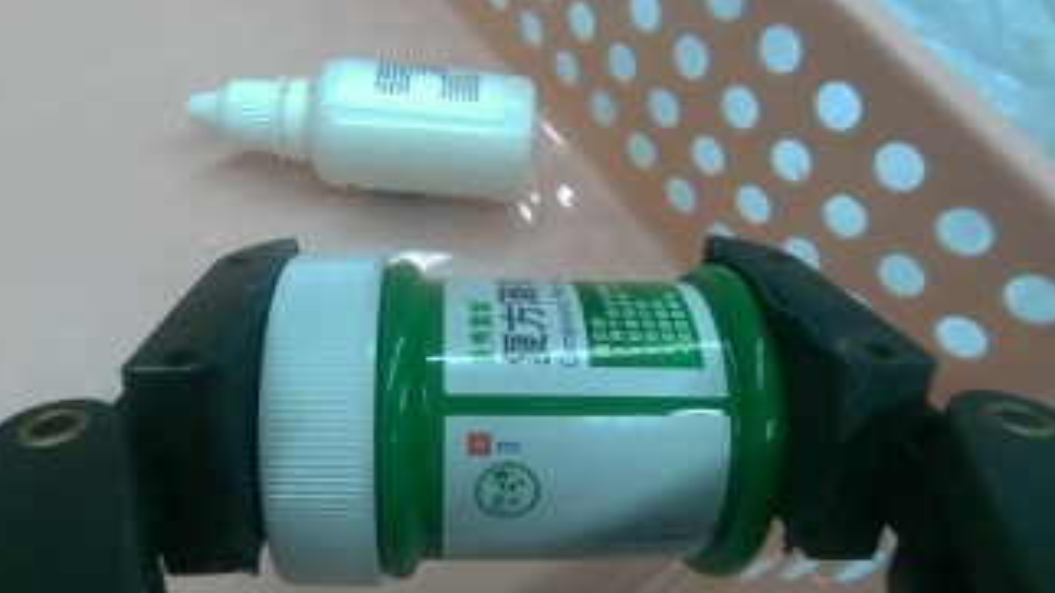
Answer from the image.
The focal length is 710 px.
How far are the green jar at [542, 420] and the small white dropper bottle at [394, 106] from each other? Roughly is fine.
The segment joining the green jar and the small white dropper bottle has a length of 4 inches.
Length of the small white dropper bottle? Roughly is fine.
The length of the small white dropper bottle is about 3 inches.
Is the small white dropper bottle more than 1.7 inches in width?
nope
